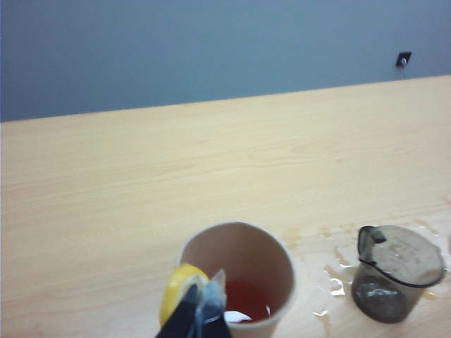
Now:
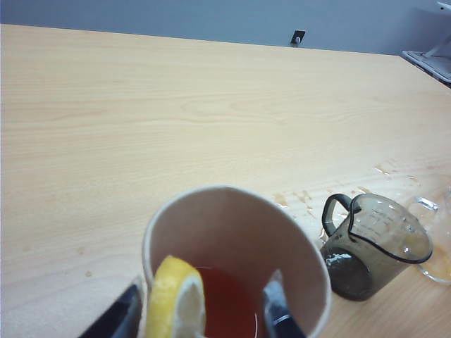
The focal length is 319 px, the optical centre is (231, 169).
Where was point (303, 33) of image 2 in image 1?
[408, 54]
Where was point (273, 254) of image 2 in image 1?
[274, 270]
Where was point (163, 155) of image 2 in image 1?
[229, 196]
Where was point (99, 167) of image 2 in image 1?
[182, 208]
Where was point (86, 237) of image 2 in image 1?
[169, 257]
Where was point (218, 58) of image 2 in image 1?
[287, 108]
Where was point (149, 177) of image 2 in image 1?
[216, 214]
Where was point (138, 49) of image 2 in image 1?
[220, 112]
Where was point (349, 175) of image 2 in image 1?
[406, 207]
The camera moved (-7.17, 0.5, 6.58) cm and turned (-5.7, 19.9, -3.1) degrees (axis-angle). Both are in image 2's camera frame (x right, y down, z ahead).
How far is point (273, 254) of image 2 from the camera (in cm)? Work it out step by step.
In image 1: (274, 270)
Lens distortion: small
Without the rotation = (274, 270) rotated by (5.7, -19.9, 3.1) degrees = (158, 236)
Disparity in x = 158 - 273 = -115 px
Pixels from centre = 158 - 231 = -73 px
Depth = (focal length * move right - pixels from centre * move ahead) / disparity = (319 * (-7.17) - (-73) * 6.58) / (-115) = (-2287.23 - (-480.34)) / (-115) = -1806.89 / (-115) = 15.7 cm
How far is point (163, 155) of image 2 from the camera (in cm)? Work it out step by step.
In image 1: (229, 196)
Lens distortion: small
Without the rotation = (229, 196) rotated by (5.7, -19.9, 3.1) degrees = (113, 161)
Disparity in x = 113 - 163 = -50 px
Pixels from centre = 113 - 231 = -118 px
Depth = (focal length * move right - pixels from centre * move ahead) / disparity = (319 * (-7.17) - (-118) * 6.58) / (-50) = (-2287.23 - (-776.44)) / (-50) = -1510.79 / (-50) = 30.2 cm
